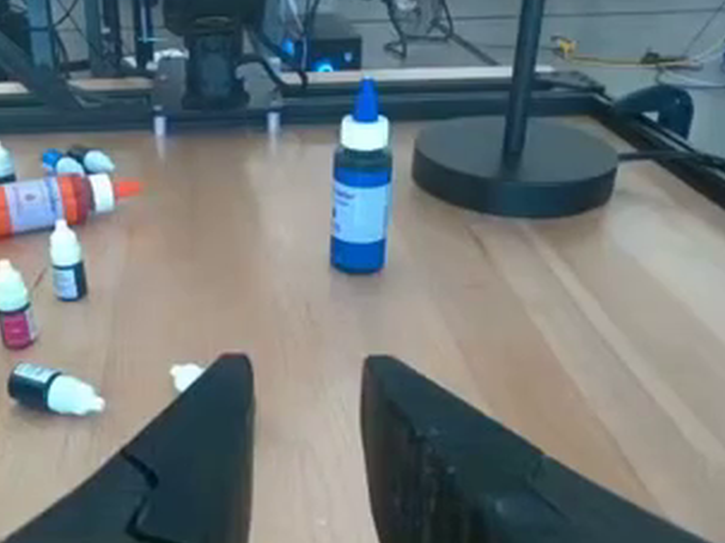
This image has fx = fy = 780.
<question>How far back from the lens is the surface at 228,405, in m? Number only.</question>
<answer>0.086</answer>
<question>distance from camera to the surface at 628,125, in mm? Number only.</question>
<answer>754</answer>
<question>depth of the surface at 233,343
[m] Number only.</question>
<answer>0.421</answer>
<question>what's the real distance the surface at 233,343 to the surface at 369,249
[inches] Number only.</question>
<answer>4.4</answer>
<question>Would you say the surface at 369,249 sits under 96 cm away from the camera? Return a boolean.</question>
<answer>True</answer>
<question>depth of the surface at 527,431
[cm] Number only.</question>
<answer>37.5</answer>
